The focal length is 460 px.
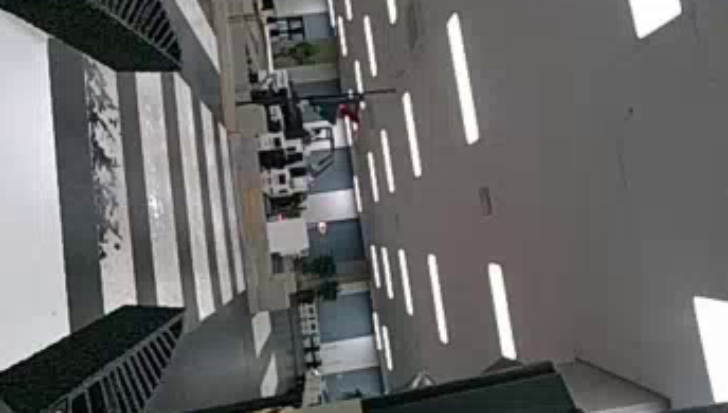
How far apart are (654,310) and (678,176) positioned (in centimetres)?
70.7

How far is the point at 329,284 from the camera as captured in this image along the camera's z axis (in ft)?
48.733

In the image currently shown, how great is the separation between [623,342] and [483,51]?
2512 millimetres

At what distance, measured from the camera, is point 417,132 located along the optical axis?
258.65 inches

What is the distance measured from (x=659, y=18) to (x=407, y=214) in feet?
20.325

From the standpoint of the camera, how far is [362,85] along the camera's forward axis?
10722 millimetres

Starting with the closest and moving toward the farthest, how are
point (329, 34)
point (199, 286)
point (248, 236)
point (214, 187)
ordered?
point (199, 286), point (214, 187), point (248, 236), point (329, 34)

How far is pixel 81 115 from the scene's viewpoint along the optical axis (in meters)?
2.253

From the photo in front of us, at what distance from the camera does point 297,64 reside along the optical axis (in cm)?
1401.2

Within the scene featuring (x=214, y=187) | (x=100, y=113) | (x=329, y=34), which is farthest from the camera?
(x=329, y=34)

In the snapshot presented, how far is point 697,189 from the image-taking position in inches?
76.37

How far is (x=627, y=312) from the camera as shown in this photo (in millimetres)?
2533

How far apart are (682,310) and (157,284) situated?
2.955 meters

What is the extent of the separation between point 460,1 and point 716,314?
3.414m

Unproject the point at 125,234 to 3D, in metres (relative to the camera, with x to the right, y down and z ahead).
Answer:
(-1.371, 0.157, 2.610)

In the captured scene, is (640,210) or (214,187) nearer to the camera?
(640,210)

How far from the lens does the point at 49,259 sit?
586 millimetres

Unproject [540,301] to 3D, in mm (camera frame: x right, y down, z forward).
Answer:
(1332, 717, 3535)

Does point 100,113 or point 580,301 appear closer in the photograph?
point 100,113

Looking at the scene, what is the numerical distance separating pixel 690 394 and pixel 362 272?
12.781 m

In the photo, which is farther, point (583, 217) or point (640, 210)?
point (583, 217)

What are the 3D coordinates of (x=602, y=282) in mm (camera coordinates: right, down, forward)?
(1386, 442, 2727)

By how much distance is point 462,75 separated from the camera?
14.517 ft
